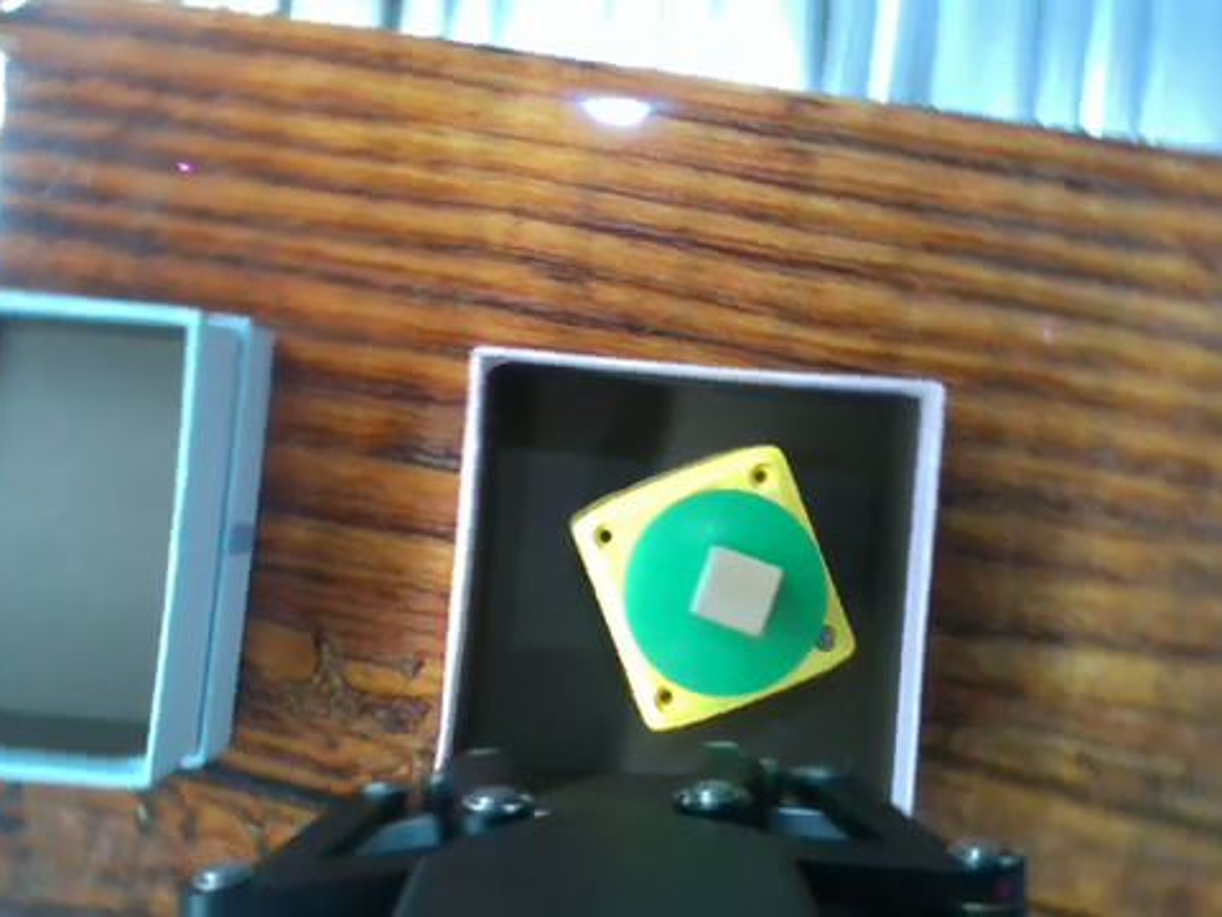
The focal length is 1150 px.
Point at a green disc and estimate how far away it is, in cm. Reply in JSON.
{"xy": [754, 661], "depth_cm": 34.8}
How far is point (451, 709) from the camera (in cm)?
39.6
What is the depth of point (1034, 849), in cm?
41.5
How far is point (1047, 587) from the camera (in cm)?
41.9
